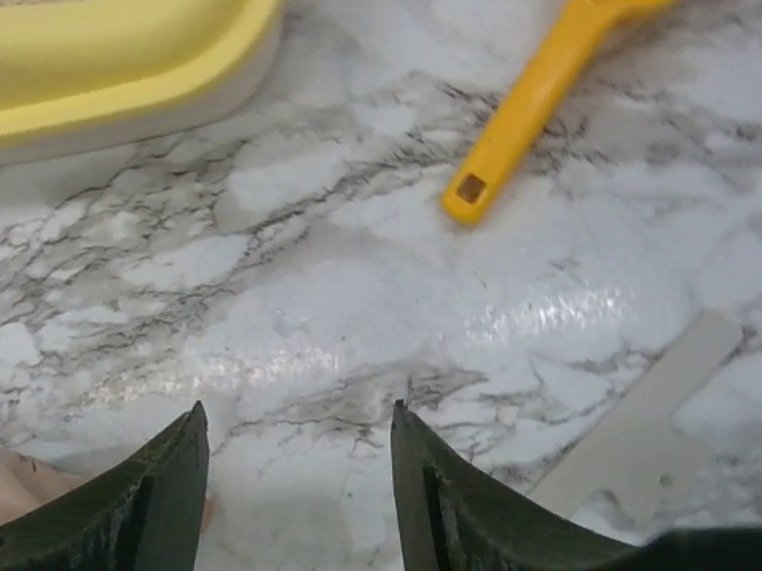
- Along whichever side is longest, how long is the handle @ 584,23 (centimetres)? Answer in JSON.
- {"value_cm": 11.3}
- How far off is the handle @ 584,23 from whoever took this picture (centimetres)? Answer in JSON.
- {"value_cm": 27.6}
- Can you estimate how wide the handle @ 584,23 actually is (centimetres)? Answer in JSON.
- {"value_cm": 2.0}
